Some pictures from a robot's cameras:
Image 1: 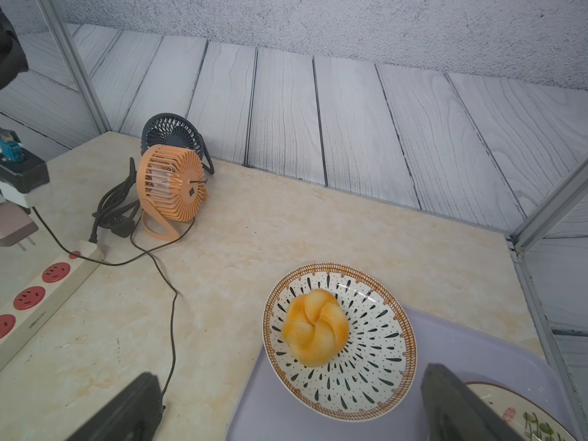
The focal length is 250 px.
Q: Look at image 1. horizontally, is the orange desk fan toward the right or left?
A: left
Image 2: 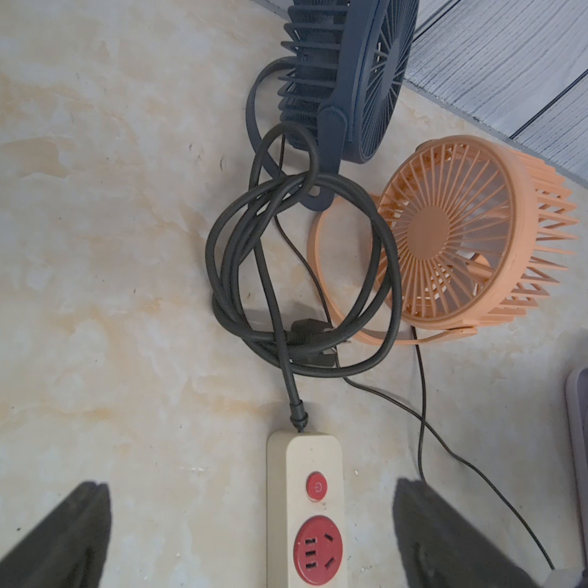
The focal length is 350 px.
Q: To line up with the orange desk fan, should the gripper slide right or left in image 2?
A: right
